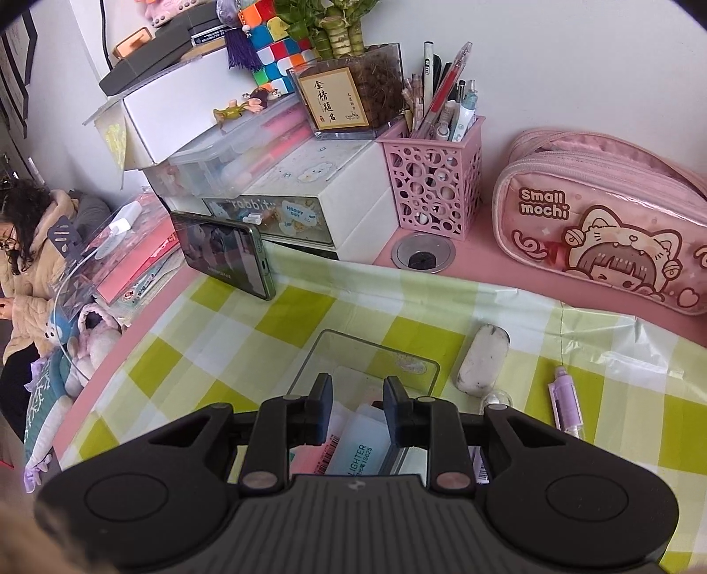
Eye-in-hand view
Prompt: Which one's further back, the pink pencil case at pixel [606, 220] or the box at pixel [322, 348]?
Response: box

Prompt: What is the distance between the camera and the spot at pixel [223, 372], in centimetres? Roughly is fine. Leave out the unit.
Response: 25

Prompt: ok so the white eraser at pixel [481, 358] and the pink pen holder at pixel [435, 186], which one is further away from the camera in this shot
Response: pink pen holder

Prompt: Is the purple pen at pixel [565, 402] or is the spot at pixel [342, 207] the farther one from the camera?
Response: spot at pixel [342, 207]

Prompt: What's the camera's distance to the spot at pixel [179, 322], in centimetres? Roughly is fine. Leave out the unit.
Response: 31

Prompt: Estimate the distance between the camera and the spot at pixel [167, 400]. (Unit: centimetres) Roughly is fine. Leave out the unit.
Response: 25

Prompt: What's the additional depth of the spot at pixel [518, 205] compared with the spot at pixel [610, 216], in centimetres? Roughly is fine. Leave out the unit.
Response: 4

